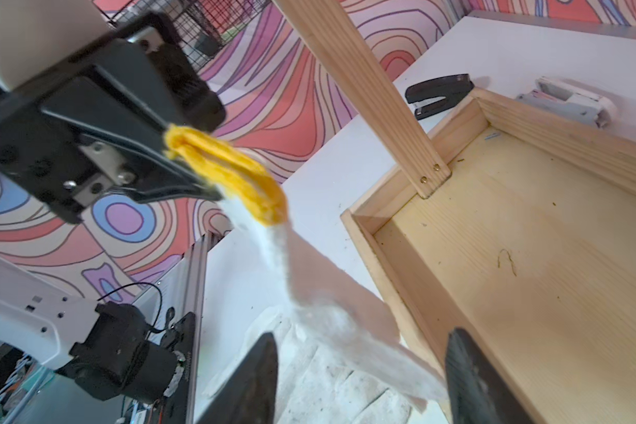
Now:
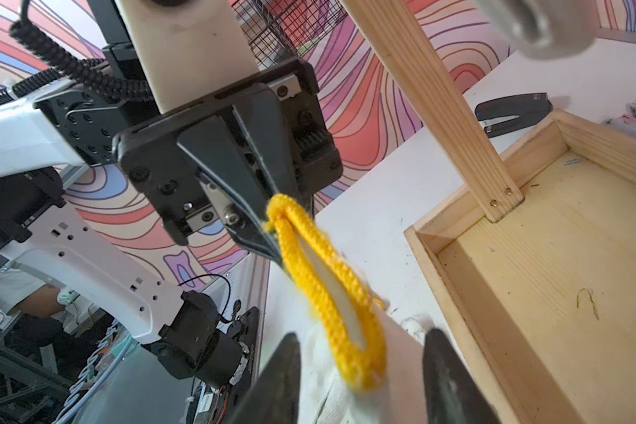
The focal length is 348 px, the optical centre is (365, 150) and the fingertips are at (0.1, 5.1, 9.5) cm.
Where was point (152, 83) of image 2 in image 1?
out of view
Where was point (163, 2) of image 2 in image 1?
out of view
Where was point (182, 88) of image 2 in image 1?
[27, 57]
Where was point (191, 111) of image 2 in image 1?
[47, 80]
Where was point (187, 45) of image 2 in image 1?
[22, 6]
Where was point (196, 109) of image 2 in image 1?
[51, 77]
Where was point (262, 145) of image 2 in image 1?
[141, 92]
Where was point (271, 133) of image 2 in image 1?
[147, 82]
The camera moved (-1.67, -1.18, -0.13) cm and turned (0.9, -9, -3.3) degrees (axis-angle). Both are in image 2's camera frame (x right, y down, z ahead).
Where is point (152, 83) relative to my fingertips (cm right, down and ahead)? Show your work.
Match in image 1: out of view, so can't triangulate
Depth by eye ≈ 15.8 cm
Right of the camera ≈ -9.6 cm
Down from the camera ≈ -2.8 cm
Offset = (right, down, depth) - fingertips = (-9.6, -2.8, 15.8) - (0.1, 5.1, 9.5) = (-9.7, -7.9, 6.3) cm
Between the fingers? no
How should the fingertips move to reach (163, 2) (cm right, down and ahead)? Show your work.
Match in image 1: out of view, so can't triangulate
Depth by eye ≈ 14.1 cm
Right of the camera ≈ -8.2 cm
Down from the camera ≈ -5.6 cm
Offset = (right, down, depth) - fingertips = (-8.2, -5.6, 14.1) - (0.1, 5.1, 9.5) = (-8.3, -10.7, 4.6) cm
Between the fingers? no
